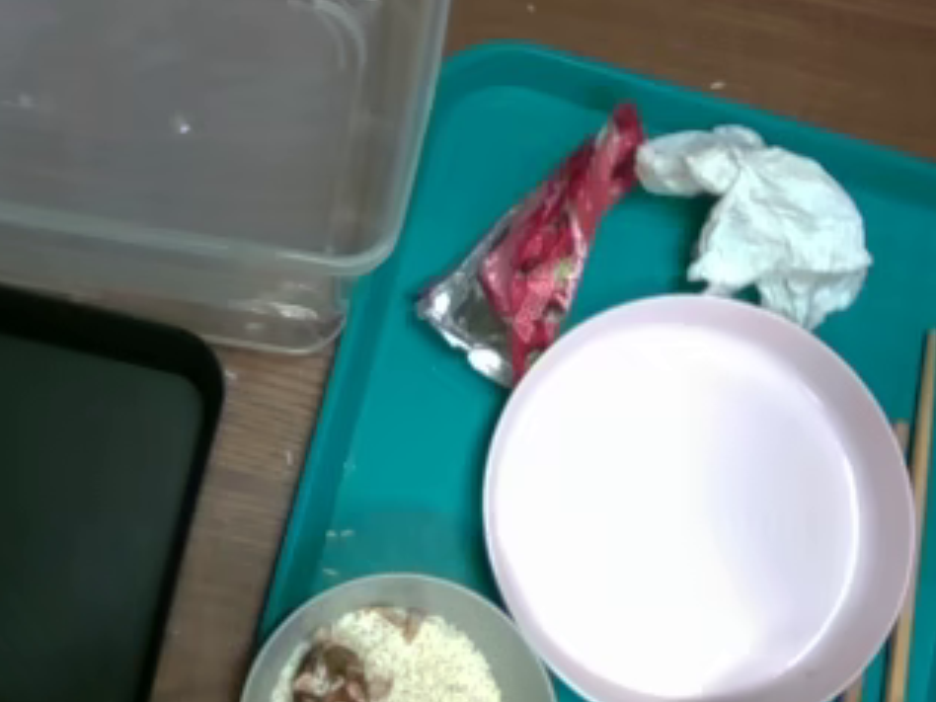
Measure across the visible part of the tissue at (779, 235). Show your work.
Real size: about 10.6 cm
Edges: (637, 164), (862, 277)
Size in the image = sqrt((862 - 637)^2 + (277 - 164)^2) = 252 px
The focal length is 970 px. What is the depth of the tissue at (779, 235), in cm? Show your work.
Distance from the camera = focal length * real size / size in the image = 970 * 10.6 / 252 = 40.8 cm
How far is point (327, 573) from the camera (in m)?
0.406
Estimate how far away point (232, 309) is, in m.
0.391
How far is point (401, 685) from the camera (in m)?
0.387
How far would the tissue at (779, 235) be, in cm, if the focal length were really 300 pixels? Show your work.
Distance from the camera = focal length * real size / size in the image = 300 * 10.6 / 252 = 12.6 cm
